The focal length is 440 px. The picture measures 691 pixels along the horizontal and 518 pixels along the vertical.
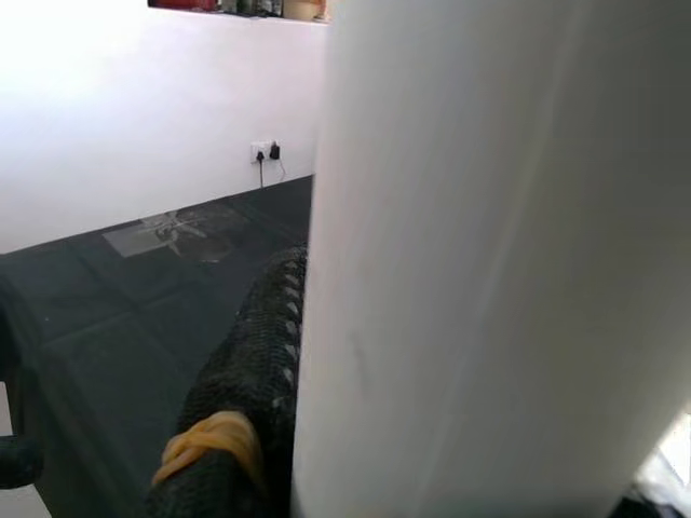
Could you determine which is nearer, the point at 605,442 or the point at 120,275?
the point at 605,442

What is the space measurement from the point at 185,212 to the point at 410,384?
53.8cm

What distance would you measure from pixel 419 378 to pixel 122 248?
474mm

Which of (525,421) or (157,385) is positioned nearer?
(525,421)

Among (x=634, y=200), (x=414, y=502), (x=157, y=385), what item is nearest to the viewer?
(x=634, y=200)

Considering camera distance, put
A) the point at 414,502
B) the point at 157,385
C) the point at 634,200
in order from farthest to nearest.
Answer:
the point at 157,385
the point at 414,502
the point at 634,200

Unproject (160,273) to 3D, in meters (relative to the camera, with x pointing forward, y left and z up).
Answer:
(0.437, 0.191, -0.024)

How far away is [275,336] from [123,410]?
0.291m

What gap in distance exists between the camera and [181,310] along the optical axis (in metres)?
0.398

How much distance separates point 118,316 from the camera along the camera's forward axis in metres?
0.375

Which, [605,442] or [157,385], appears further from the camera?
[157,385]

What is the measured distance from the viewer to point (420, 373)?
61 millimetres

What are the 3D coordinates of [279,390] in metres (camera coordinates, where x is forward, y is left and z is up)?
(0.071, 0.011, -0.023)

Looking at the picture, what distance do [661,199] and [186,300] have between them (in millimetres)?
411

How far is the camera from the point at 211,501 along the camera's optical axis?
62 mm

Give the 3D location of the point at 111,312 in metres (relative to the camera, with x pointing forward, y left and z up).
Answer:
(0.379, 0.209, -0.055)

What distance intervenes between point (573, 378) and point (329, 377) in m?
0.035

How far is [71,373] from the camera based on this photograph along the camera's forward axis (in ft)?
1.046

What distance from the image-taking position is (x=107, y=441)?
0.924 ft

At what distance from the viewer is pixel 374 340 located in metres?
0.061

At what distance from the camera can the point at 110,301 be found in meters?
0.390

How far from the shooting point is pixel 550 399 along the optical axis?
0.199 ft

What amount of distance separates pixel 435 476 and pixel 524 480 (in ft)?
0.046
